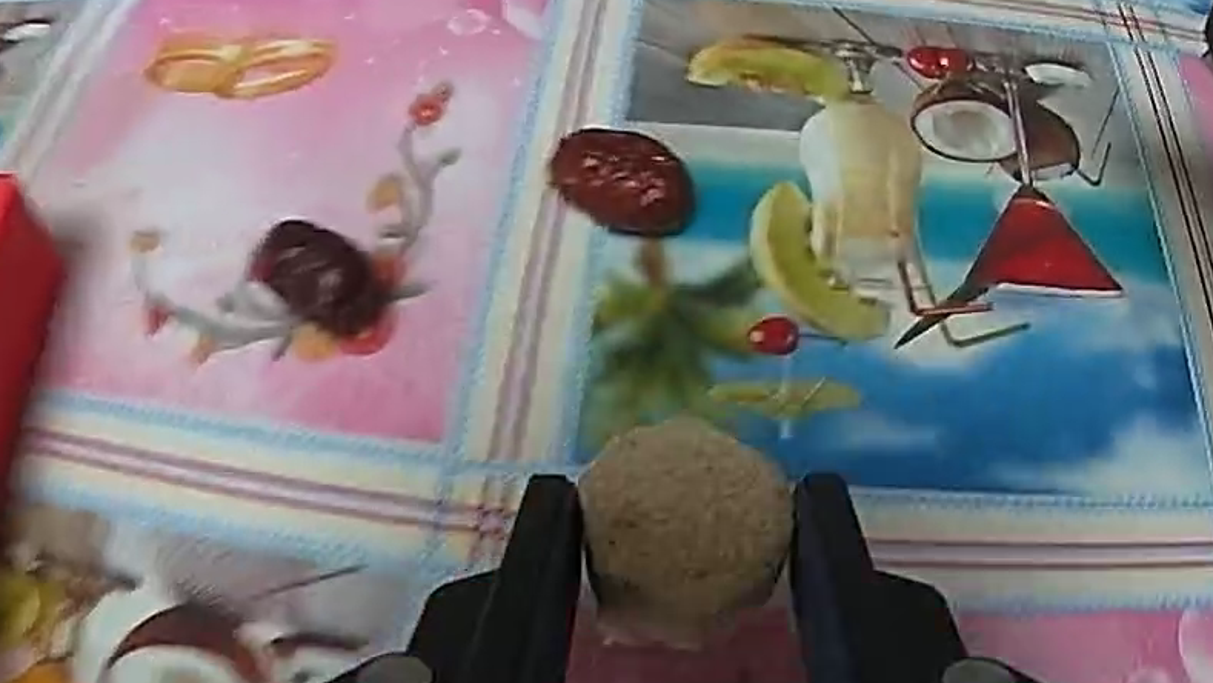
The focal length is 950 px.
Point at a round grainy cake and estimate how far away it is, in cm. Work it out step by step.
Location: (684, 506)
Edge pixels: (676, 418), (703, 642)
Span in pixels = sqrt((703 - 676)**2 + (642 - 418)**2) = 226 px
Real span ~ 2.9 cm
Distance from the camera = focal length * real span / span in pixels = 950 * 2.9 / 226 = 12.2 cm
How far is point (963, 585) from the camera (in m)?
0.149
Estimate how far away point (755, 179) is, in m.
0.200
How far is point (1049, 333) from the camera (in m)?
0.180
